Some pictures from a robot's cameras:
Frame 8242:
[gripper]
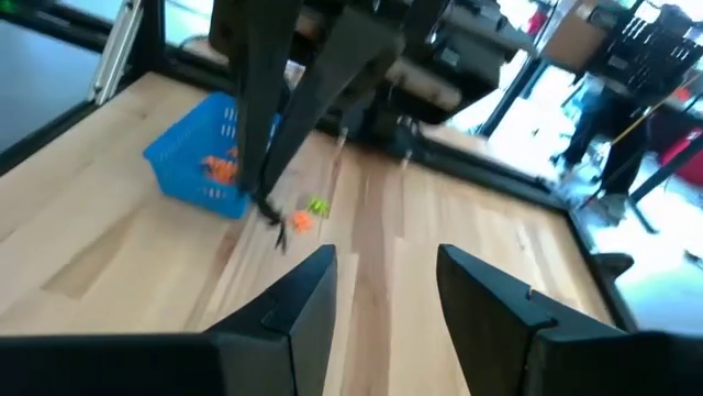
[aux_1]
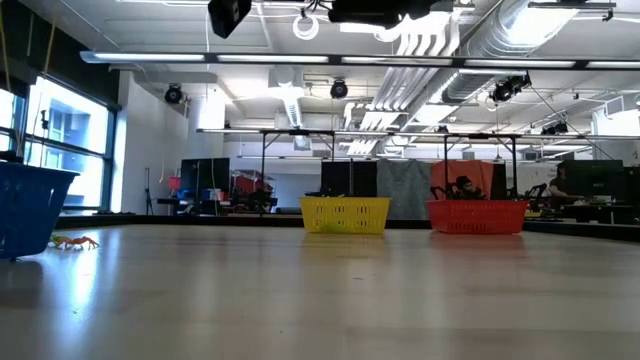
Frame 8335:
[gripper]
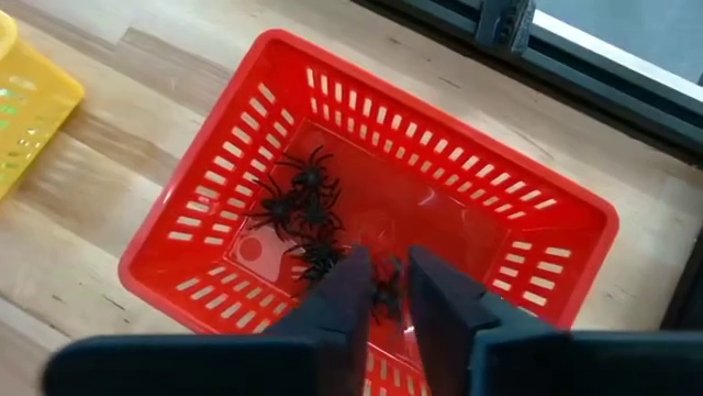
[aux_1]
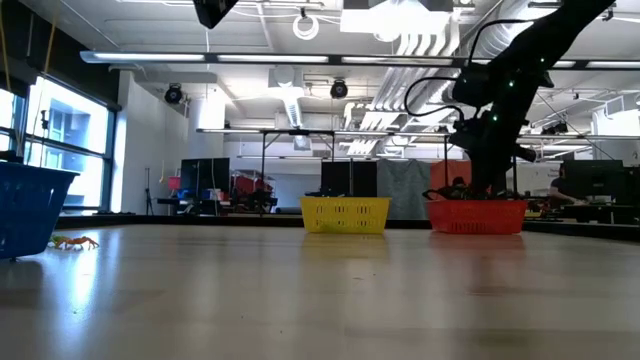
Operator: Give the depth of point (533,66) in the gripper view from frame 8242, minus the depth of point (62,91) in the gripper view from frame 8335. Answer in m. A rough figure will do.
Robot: 2.14m
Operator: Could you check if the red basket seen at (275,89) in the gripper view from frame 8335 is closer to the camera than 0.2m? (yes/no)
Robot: Yes
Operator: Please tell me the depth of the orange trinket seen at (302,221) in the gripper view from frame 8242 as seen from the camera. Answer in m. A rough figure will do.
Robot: Around 0.42m
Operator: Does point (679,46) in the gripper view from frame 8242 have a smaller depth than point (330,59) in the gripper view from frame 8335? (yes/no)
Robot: No
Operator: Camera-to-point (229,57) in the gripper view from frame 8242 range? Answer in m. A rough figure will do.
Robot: Around 0.16m
